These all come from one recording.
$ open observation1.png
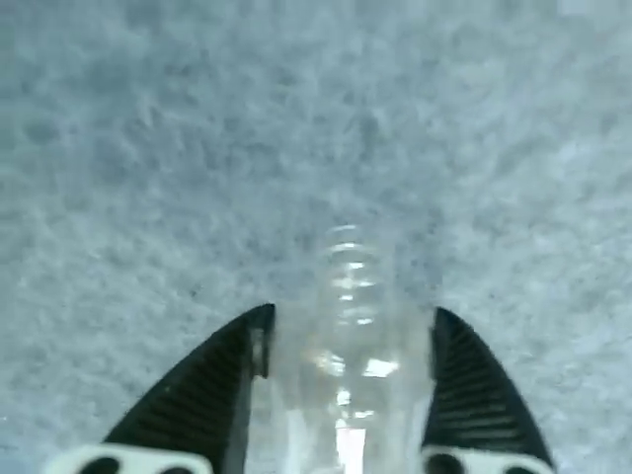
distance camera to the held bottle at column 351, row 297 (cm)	12.7
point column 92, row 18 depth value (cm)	9.7
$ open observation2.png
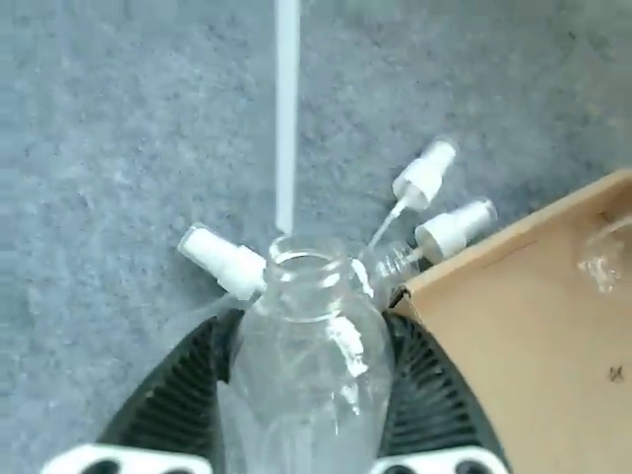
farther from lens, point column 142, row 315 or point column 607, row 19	point column 607, row 19
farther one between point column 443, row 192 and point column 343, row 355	point column 443, row 192
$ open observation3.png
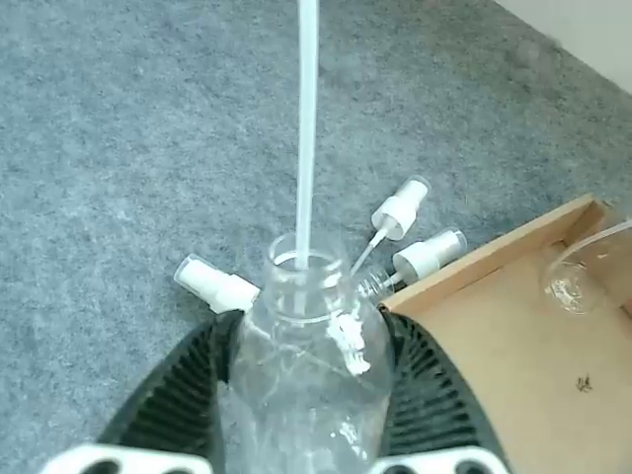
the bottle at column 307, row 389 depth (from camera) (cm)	11.0
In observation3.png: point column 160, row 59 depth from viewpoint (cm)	33.4
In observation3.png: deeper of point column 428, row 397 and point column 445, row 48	point column 445, row 48
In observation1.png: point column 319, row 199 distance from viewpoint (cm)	11.3
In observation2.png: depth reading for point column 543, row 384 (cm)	22.0
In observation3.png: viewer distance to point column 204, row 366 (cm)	10.0
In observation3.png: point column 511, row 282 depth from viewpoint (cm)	26.8
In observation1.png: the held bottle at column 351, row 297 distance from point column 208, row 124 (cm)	6.0
